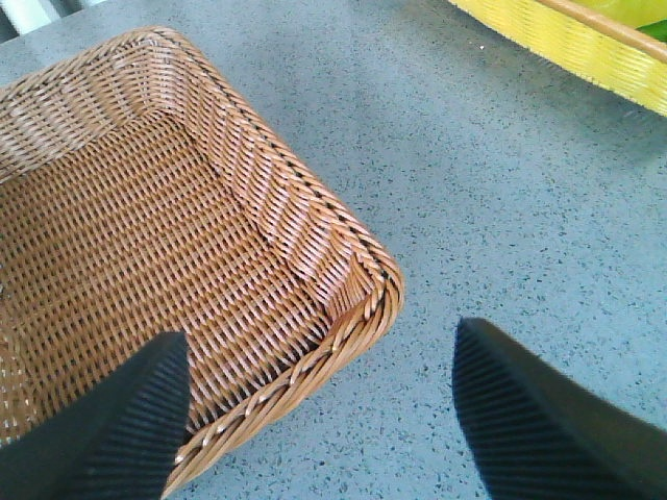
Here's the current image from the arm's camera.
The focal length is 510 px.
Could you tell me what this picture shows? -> A gripper's two dark fingers reach in from the bottom over a speckled surface, with a brown woven basket on the left and the edge of a yellow one at the top right.
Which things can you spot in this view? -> I can see a brown woven basket, part of a yellow woven basket with something yellow-green in it, and two dark gripper fingers.
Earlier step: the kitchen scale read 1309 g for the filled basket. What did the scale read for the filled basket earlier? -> 1309 g
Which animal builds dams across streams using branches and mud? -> The beaver
Checking: how far is the brown wicker basket at (302, 224) from my camera right now? Answer in a sentence. -> The depth at the brown wicker basket at (302, 224) is 31.5 centimeters.
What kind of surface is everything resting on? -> It's a grey-blue surface covered in small dark speckles.
